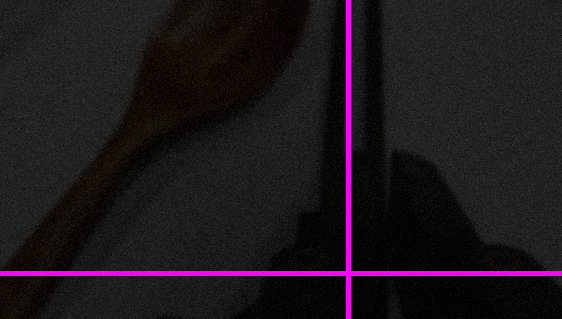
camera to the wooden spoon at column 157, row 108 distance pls 0.125 m
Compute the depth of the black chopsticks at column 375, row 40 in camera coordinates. 0.144 m
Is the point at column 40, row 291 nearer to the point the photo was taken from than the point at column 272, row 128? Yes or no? yes
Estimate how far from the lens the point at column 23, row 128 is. 0.141 m
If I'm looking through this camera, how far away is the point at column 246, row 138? 0.132 m
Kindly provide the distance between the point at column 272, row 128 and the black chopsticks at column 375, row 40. 0.046 m
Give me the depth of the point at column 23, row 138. 0.139 m
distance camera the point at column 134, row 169 0.131 m
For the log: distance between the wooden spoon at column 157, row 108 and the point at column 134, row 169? 0.019 m
